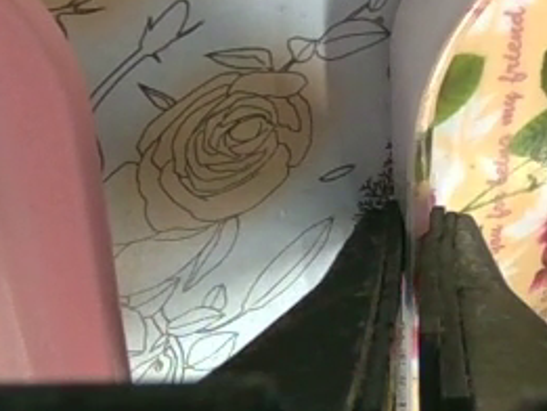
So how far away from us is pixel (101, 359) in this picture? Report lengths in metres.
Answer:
0.130 m
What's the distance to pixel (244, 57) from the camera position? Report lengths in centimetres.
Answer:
11.5 cm
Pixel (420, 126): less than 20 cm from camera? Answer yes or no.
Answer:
Yes
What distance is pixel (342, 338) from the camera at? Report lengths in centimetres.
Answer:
9.0 cm
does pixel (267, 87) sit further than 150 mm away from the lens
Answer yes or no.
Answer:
No
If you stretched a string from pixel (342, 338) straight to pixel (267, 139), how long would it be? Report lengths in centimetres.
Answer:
4.5 cm
